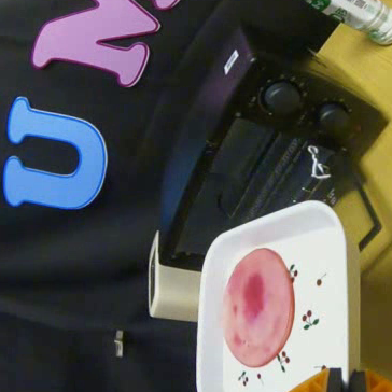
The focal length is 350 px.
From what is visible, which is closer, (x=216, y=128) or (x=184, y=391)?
(x=216, y=128)

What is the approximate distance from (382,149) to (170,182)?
297mm

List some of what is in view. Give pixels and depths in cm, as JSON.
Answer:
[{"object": "white square plate", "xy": [279, 315], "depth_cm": 18.4}, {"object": "bottle", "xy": [344, 5], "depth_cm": 36.6}]

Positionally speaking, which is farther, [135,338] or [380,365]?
[135,338]

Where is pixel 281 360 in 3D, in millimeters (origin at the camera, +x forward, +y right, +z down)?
(173, 41, 104)

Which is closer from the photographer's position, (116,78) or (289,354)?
(289,354)

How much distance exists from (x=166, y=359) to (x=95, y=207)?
2.063 ft

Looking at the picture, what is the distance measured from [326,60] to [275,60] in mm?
254

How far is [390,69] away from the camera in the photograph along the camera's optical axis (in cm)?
39.7

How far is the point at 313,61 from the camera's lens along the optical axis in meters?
0.399

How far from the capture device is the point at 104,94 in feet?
2.643

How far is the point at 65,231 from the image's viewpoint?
1020 mm

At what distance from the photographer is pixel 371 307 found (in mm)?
321

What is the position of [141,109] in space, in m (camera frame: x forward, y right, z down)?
(0.829, -0.145, -0.232)

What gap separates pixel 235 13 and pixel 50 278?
990mm

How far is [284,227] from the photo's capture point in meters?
0.198

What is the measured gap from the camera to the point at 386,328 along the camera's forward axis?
0.290 metres

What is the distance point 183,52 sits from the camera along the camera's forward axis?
74.7 centimetres
